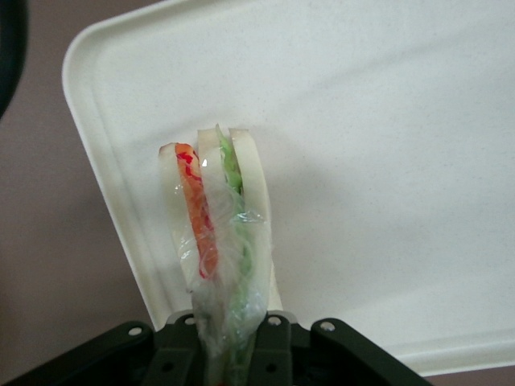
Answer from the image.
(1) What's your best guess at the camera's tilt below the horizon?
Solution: 75°
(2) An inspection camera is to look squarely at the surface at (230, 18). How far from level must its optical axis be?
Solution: 89°
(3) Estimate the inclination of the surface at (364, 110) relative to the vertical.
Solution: 90°
